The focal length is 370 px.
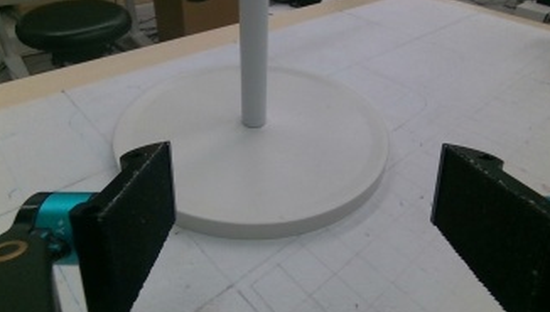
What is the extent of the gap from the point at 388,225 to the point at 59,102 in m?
0.29

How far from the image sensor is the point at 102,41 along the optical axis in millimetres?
991

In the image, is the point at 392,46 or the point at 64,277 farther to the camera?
the point at 392,46

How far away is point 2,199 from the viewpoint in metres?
0.23

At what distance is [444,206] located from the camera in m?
0.10

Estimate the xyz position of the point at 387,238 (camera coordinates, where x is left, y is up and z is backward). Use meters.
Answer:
(-0.067, -0.049, -0.221)

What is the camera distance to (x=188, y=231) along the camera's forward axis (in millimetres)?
215

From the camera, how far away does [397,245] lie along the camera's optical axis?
0.713ft

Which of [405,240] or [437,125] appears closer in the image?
[405,240]

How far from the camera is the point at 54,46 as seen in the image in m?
0.95

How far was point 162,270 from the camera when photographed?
195 mm

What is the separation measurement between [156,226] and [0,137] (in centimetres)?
26.2

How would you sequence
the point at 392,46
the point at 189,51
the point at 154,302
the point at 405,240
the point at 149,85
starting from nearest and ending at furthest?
the point at 154,302 → the point at 405,240 → the point at 149,85 → the point at 189,51 → the point at 392,46

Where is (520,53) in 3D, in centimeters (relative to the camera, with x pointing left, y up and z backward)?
(-30.9, 13.0, -46.0)

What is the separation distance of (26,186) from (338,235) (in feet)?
0.67

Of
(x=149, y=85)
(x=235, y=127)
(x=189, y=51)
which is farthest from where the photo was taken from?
(x=189, y=51)

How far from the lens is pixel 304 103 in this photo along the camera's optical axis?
31.5 centimetres

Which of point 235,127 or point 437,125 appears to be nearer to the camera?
point 235,127

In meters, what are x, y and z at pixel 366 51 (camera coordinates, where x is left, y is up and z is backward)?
(-0.110, 0.126, -0.439)

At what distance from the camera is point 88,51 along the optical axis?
99.6 centimetres

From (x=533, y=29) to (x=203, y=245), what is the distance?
585 mm

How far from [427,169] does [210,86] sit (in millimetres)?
195

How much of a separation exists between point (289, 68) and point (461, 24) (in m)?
0.33
